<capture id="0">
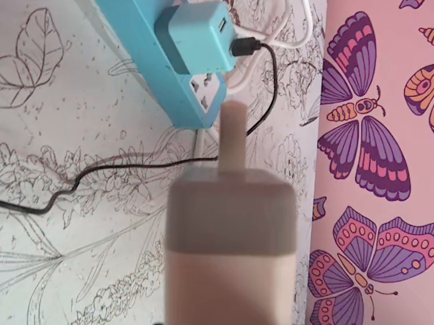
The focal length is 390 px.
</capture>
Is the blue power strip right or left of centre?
left

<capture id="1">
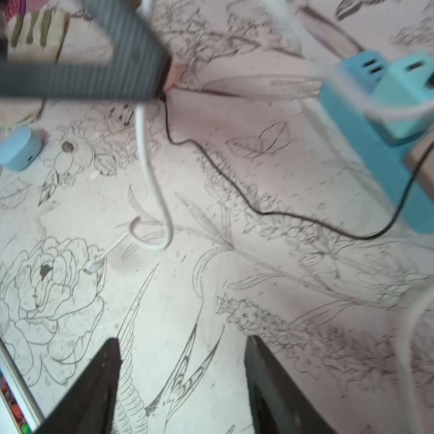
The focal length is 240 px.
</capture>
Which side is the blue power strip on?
right

